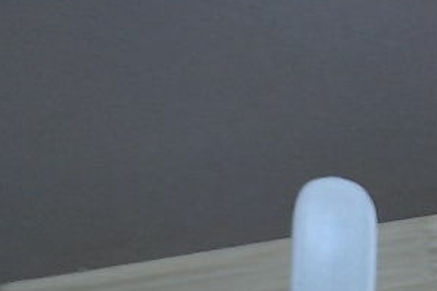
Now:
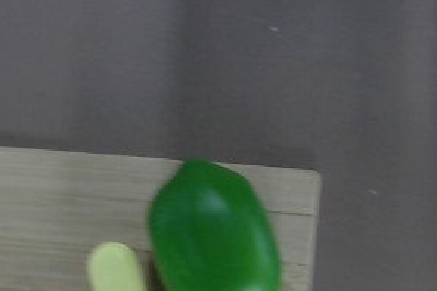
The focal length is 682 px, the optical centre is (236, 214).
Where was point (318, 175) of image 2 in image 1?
out of view
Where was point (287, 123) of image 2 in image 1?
out of view
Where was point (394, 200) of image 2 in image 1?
out of view
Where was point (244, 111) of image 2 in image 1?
out of view
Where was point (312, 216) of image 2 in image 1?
out of view
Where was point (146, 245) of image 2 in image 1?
out of view
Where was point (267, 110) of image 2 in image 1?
out of view
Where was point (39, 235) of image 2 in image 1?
out of view
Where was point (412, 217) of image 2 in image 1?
out of view
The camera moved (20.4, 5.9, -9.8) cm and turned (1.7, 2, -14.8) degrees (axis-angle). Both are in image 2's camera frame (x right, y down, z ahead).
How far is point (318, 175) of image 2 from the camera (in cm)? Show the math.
Match in image 1: out of view, so can't triangulate
Depth: about 30.9 cm
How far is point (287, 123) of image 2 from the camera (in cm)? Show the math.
Match in image 1: out of view, so can't triangulate
Depth: about 32.4 cm
